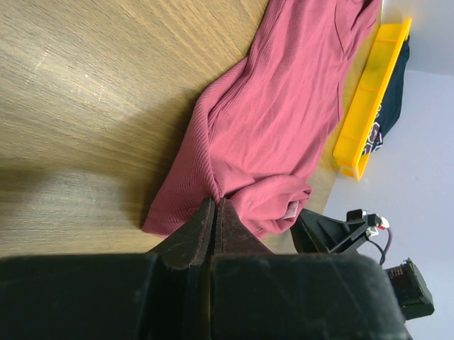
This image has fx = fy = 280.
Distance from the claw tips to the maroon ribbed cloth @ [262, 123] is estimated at 150 mm.
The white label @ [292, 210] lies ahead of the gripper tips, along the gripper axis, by 141 mm.
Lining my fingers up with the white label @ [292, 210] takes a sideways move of 103 mm right.
